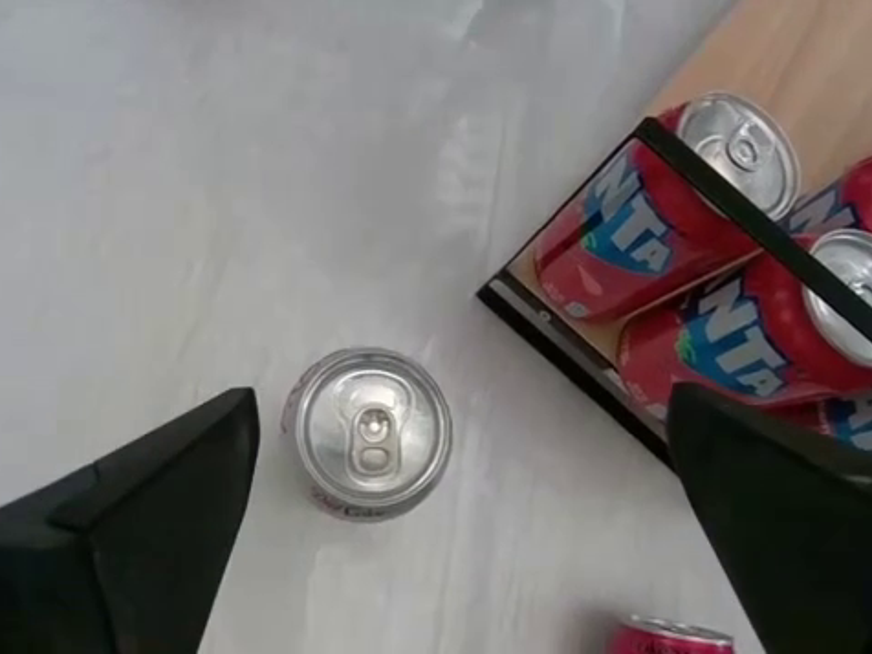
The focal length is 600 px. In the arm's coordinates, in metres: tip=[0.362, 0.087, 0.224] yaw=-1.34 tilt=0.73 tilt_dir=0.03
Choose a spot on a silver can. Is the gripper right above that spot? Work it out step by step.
Silver can: at (365, 414)
Where the gripper would land: (383, 479)
Gap right in the image: about -0.007 m
Gap up in the image: about 0.022 m
Image right, in the arm's axes = (cos(yaw), sin(yaw)) = (cos(-1.34), sin(-1.34)) = (0.229, -0.973)
Image up, in the arm's axes = (-sin(yaw), cos(yaw)) = (0.973, 0.229)
Move = gap right * image right + gap up * image up = -0.007 * (0.229, -0.973) + 0.022 * (0.973, 0.229) = (0.020, 0.012) m
Goal = tip + move = (0.362, 0.087) + (0.020, 0.012) = (0.382, 0.099) m
Distance to move = sqrt(0.020^2 + 0.012^2) = 0.023 m
Lined up (within 0.02 m)? 0.023 >= 0.02, so no
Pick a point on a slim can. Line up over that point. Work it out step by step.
Slim can: at (634, 239)
Where the gripper would land: (383, 479)
Gap right in the image: about 0.098 m
Gap up in the image: about 0.095 m
Image right, in the arm's axes = (cos(yaw), sin(yaw)) = (cos(-1.34), sin(-1.34)) = (0.229, -0.973)
Image up, in the arm's axes = (-sin(yaw), cos(yaw)) = (0.973, 0.229)
Move = gap right * image right + gap up * image up = 0.098 * (0.229, -0.973) + 0.095 * (0.973, 0.229) = (0.115, -0.074) m
Goal = tip + move = (0.362, 0.087) + (0.115, -0.074) = (0.477, 0.013) m
Distance to move = sqrt(0.115^2 + (-0.074)^2) = 0.137 m
Lined up to begin with (within 0.02 m)? 0.137 >= 0.02, so no
